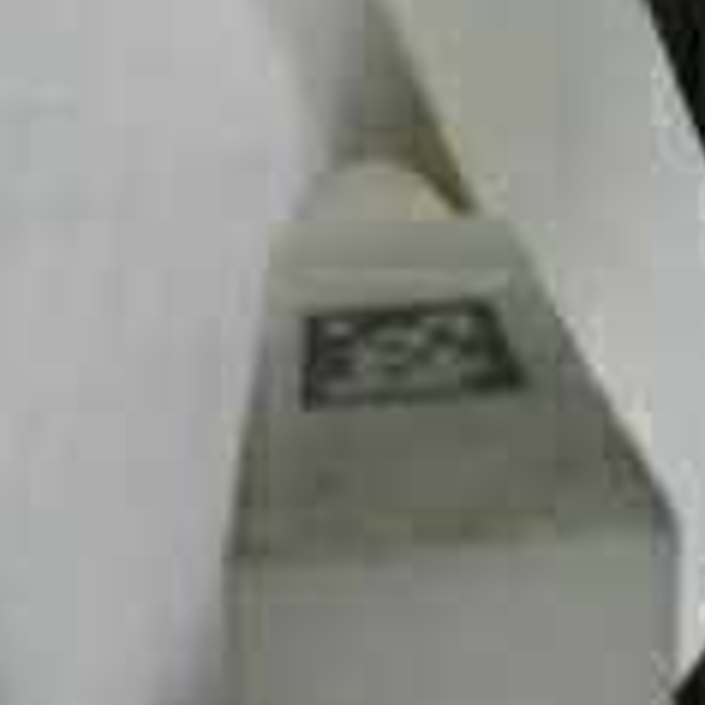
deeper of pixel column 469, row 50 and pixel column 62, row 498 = Pixel column 62, row 498
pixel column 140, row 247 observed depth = 15 centimetres
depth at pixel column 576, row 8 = 13 centimetres
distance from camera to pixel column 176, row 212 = 15 centimetres
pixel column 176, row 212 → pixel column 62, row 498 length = 3 centimetres
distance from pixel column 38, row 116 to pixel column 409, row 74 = 6 centimetres
